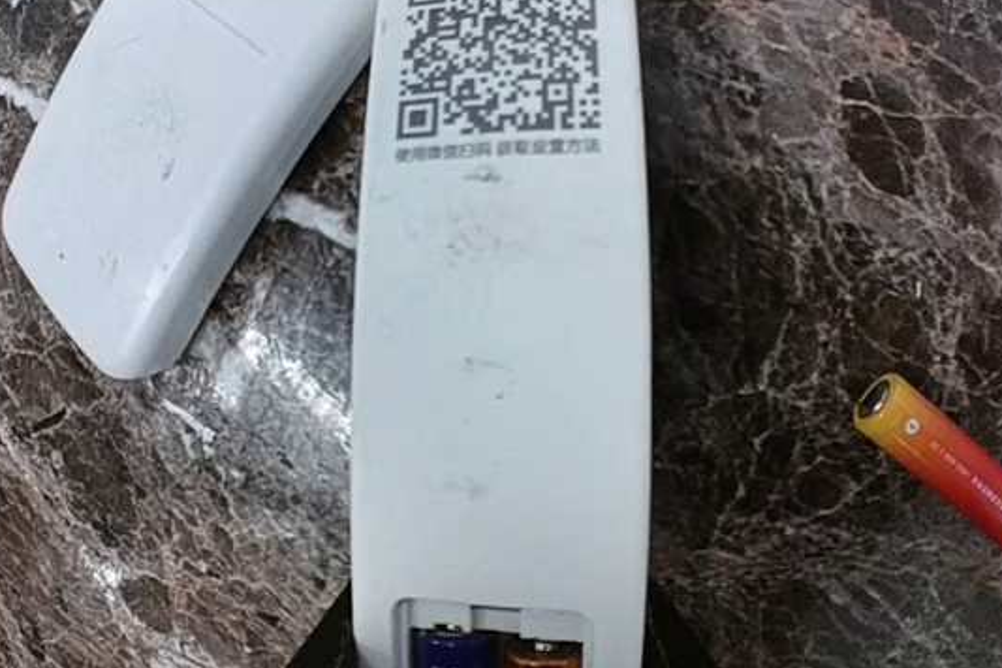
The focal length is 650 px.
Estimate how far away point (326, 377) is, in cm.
10.8
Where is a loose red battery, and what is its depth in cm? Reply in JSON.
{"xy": [954, 463], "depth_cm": 7.7}
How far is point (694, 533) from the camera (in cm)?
9.5
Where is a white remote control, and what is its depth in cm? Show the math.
Location: (501, 298)
Endpoints: (354, 326), (651, 326)
Size in the image = 651 - 354 = 297 px
Actual size ≈ 3.4 cm
Distance from the camera = focal length × actual size / size in the image = 650 × 3.4 / 297 = 7.4 cm
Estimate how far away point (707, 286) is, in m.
0.09
